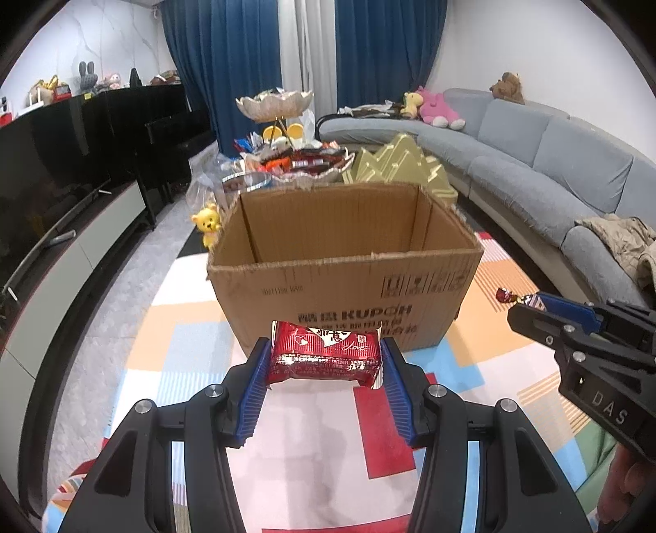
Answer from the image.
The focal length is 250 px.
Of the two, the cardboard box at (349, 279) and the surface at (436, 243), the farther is the surface at (436, 243).
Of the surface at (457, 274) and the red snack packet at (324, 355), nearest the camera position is the red snack packet at (324, 355).
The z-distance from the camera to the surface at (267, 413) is 23.6 cm.
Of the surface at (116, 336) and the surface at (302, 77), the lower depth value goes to the surface at (116, 336).
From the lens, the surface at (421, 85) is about 200.5 cm away.
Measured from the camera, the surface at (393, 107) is 184.3 cm away.
